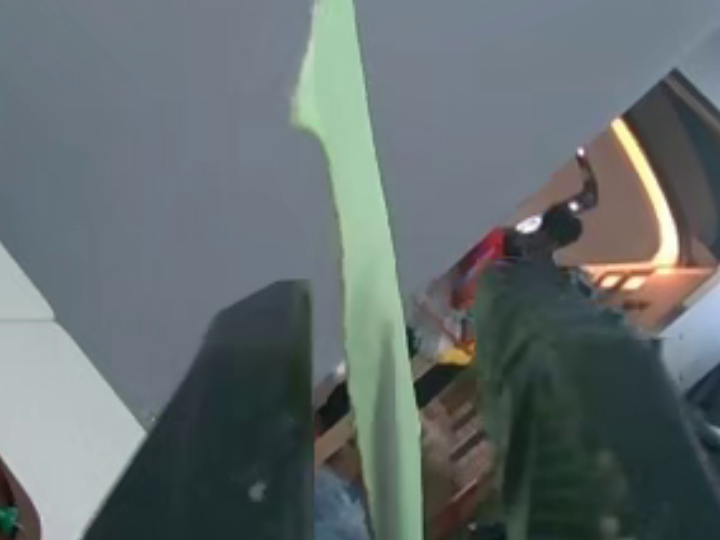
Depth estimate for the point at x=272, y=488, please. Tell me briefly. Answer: The point at x=272, y=488 lies at roughly 6.5 cm from the camera.
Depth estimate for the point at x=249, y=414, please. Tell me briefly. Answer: The point at x=249, y=414 lies at roughly 7.2 cm from the camera.
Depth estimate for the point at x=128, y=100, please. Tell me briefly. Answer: The point at x=128, y=100 lies at roughly 80.3 cm from the camera.
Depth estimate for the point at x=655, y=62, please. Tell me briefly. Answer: The point at x=655, y=62 lies at roughly 87.0 cm from the camera.
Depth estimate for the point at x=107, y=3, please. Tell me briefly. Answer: The point at x=107, y=3 lies at roughly 79.2 cm from the camera.
